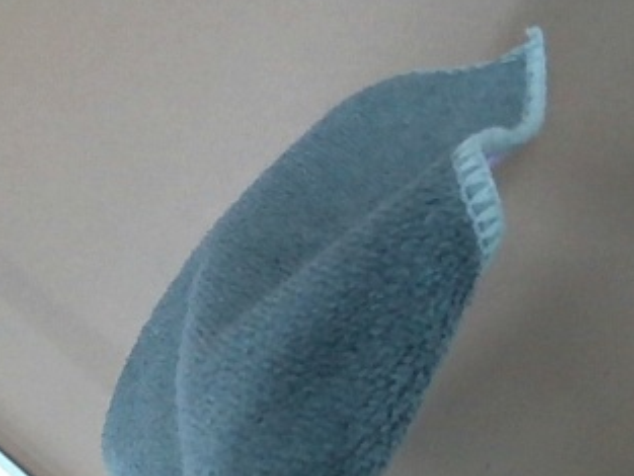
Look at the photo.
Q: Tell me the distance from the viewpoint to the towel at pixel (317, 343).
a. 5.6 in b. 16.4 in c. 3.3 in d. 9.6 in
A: a. 5.6 in
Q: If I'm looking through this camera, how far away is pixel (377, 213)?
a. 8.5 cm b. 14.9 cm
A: b. 14.9 cm
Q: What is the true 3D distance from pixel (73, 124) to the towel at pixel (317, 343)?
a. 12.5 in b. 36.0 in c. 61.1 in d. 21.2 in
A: a. 12.5 in
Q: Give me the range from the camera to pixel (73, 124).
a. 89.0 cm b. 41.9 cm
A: b. 41.9 cm
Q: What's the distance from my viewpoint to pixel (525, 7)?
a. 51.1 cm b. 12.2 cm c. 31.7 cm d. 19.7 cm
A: c. 31.7 cm
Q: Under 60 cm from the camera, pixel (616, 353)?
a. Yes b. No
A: a. Yes
